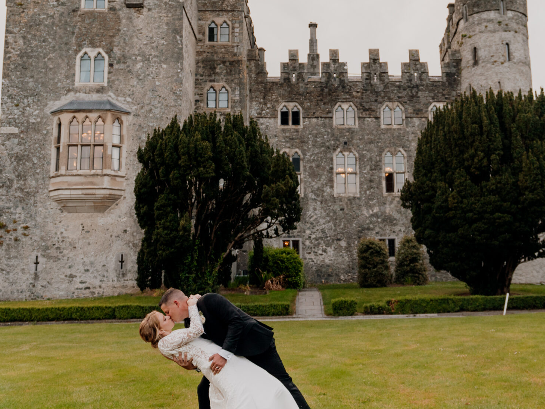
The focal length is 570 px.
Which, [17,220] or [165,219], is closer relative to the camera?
[165,219]

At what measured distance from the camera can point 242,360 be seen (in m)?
6.37

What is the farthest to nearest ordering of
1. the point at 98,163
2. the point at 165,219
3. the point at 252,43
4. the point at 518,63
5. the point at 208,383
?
the point at 252,43 → the point at 518,63 → the point at 98,163 → the point at 165,219 → the point at 208,383

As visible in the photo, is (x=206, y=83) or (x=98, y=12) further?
(x=206, y=83)

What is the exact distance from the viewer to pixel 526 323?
15581mm

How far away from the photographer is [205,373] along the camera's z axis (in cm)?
631

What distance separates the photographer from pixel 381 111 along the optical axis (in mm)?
34605

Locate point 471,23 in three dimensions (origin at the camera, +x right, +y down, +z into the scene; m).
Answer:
(11.69, -10.61, 32.26)

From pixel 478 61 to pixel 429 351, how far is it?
24.7 meters

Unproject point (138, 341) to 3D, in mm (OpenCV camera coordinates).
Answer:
(-3394, 3470, 15221)

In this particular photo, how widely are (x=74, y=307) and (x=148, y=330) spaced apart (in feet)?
52.5

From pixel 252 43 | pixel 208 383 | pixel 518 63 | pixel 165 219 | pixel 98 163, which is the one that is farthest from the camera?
pixel 252 43

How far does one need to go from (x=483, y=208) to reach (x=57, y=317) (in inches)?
626

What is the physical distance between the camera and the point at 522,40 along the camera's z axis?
3144 cm

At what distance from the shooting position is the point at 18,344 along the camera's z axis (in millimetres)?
15689

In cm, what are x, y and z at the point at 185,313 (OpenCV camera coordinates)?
(-92, 115, 632)

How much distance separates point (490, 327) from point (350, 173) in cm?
1994

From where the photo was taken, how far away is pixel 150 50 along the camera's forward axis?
27.1m

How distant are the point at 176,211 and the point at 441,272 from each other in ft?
58.9

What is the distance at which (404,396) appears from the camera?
8.62 m

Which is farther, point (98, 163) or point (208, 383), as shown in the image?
point (98, 163)

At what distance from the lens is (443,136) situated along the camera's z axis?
23.2 m

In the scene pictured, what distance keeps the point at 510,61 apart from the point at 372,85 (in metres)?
8.13
